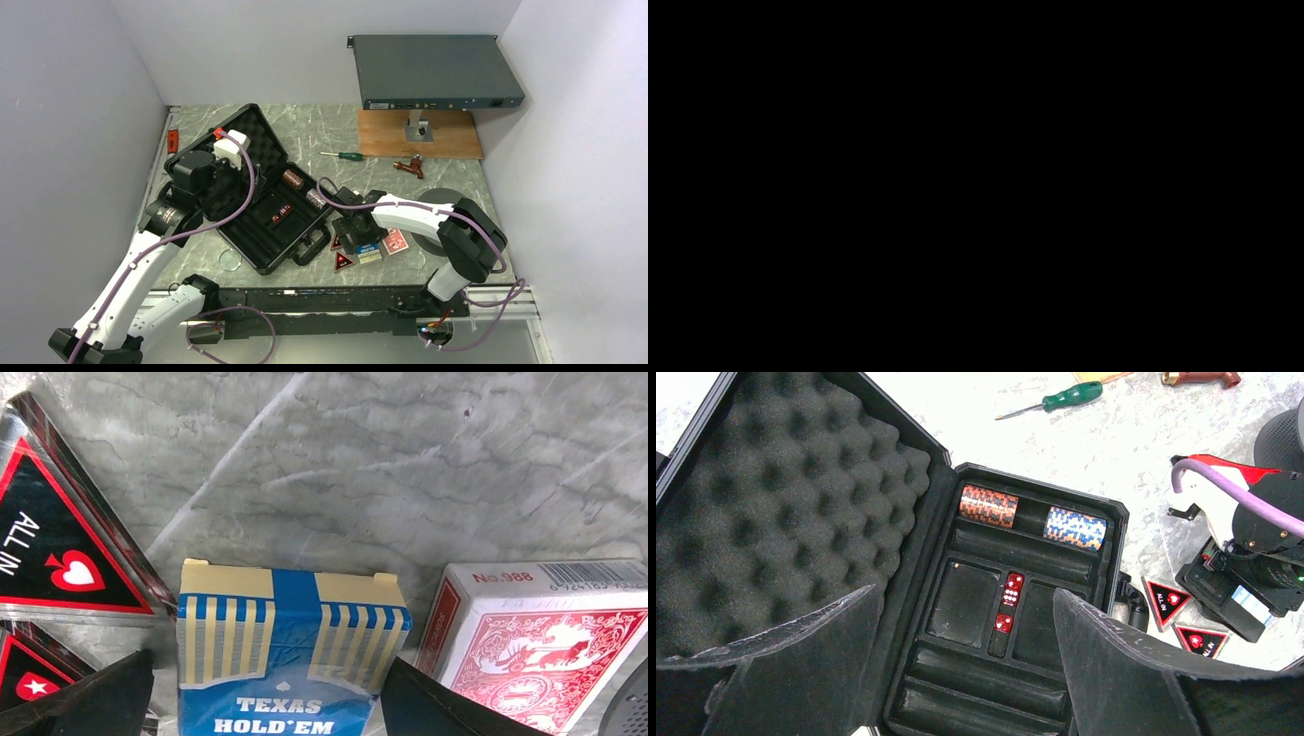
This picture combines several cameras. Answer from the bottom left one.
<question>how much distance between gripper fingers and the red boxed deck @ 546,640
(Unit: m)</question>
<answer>0.092 metres.</answer>
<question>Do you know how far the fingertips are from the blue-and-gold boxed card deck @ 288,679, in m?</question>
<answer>0.021 metres.</answer>
